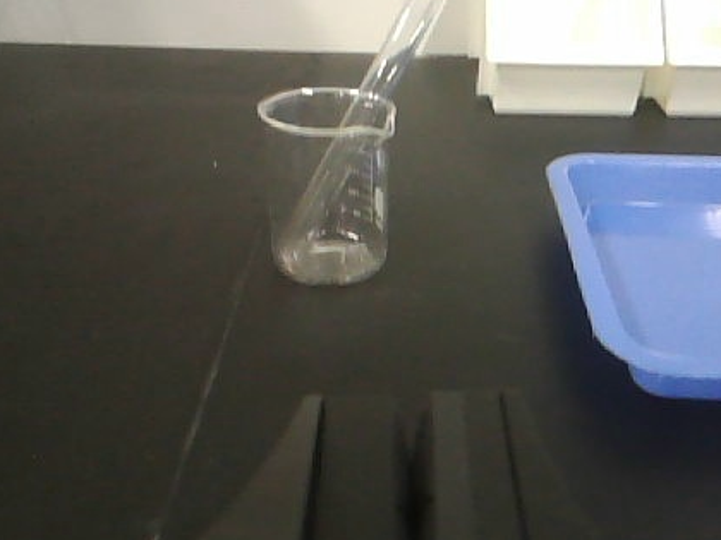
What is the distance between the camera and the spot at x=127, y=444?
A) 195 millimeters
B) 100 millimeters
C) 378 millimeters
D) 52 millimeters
C) 378 millimeters
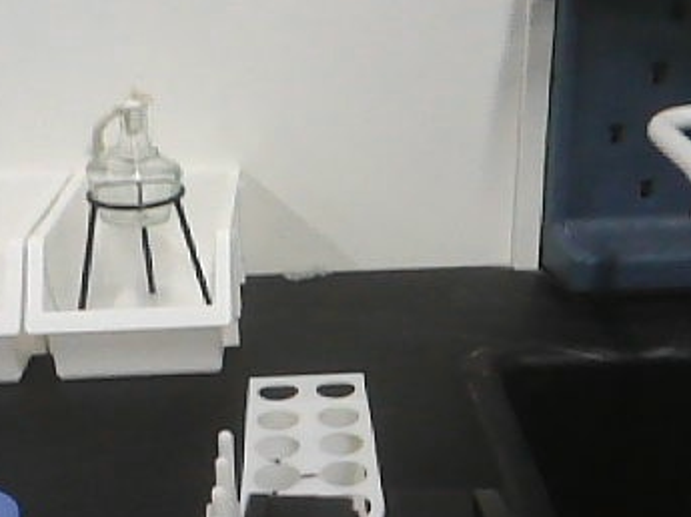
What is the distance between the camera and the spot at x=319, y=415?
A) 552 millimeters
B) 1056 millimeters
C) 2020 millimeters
A) 552 millimeters
